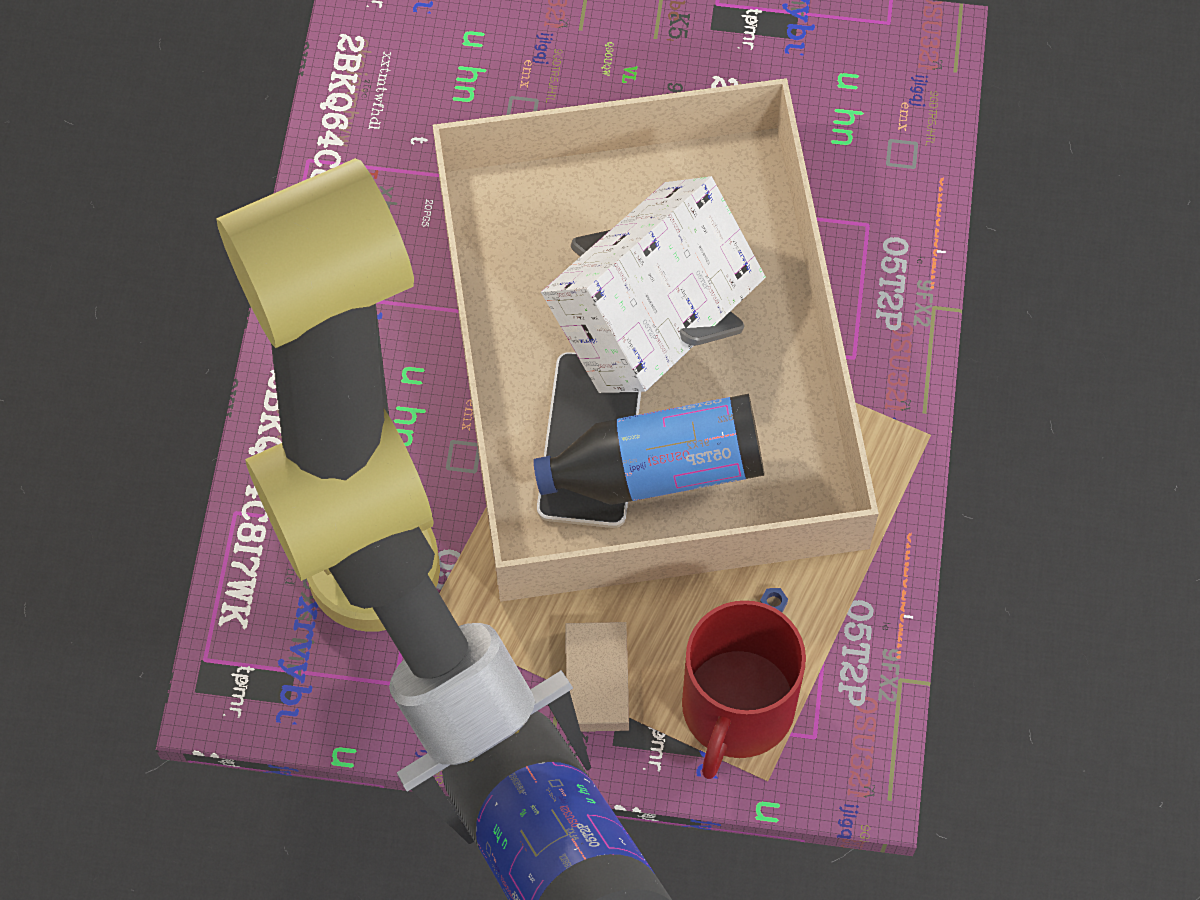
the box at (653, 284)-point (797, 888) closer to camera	the box at (653, 284)
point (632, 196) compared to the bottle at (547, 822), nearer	the bottle at (547, 822)
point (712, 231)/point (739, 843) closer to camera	point (712, 231)
